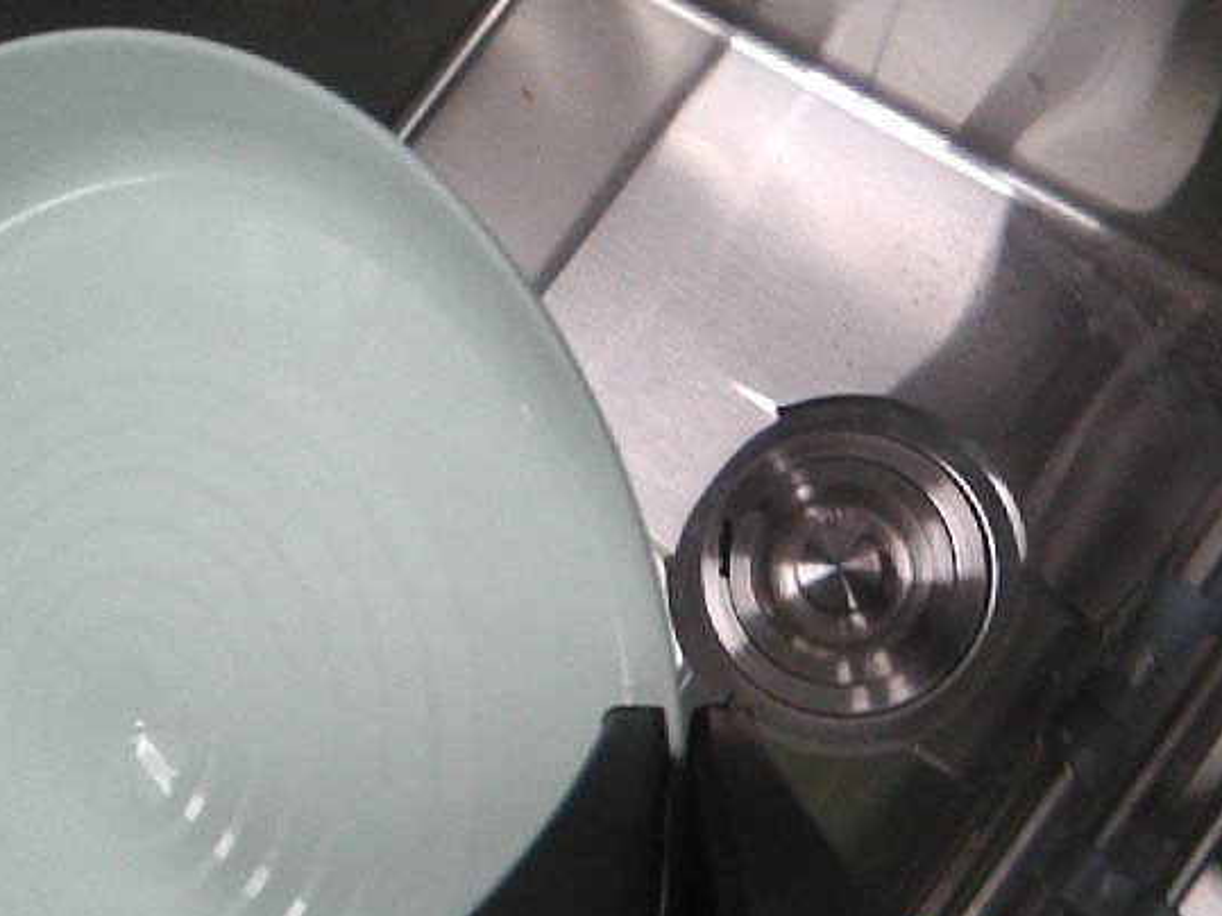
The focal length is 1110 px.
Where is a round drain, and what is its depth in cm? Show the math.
Position in the image: (846, 561)
Opposite edges: (718, 476), (966, 660)
Size in pixels = sqrt((966 - 718)^2 + (660 - 476)^2) = 309 px
Actual size: about 12.2 cm
Depth = focal length * actual size / size in pixels = 1110 * 12.2 / 309 = 43.8 cm
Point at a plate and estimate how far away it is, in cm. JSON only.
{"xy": [311, 601], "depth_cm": 15.1}
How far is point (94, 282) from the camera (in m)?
0.163
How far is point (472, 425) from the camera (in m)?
0.145
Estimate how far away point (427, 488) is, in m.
0.147
